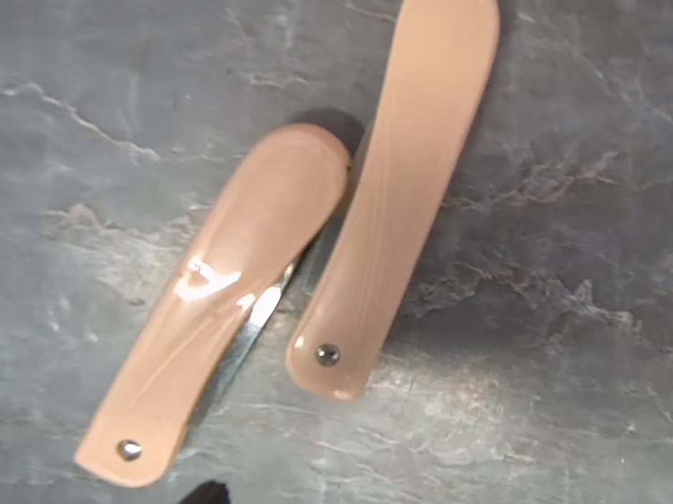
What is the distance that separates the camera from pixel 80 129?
129 millimetres

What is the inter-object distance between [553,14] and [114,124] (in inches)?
4.15

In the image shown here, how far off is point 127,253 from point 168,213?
1.4 centimetres

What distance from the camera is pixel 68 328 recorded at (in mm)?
142

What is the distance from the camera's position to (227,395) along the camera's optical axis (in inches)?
5.48

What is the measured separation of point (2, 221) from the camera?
13.8cm

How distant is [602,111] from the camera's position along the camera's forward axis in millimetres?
106

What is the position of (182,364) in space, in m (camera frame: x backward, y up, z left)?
(-0.124, -0.024, 0.033)

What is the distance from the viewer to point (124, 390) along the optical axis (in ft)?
0.421

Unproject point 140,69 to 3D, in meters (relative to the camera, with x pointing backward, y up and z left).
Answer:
(-0.123, 0.039, 0.043)

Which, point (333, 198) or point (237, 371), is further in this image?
point (237, 371)

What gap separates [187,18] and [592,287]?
0.377ft

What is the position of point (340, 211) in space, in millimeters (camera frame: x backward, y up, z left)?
(-122, 10, -2)

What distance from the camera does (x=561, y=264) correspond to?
0.116 m

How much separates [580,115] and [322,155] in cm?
6.2

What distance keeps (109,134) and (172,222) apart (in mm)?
23

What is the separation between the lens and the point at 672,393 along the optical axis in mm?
119

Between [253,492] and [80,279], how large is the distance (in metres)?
0.069

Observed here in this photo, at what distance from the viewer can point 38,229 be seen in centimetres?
13.7

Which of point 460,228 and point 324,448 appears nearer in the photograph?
point 460,228

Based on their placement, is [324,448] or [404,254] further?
[324,448]
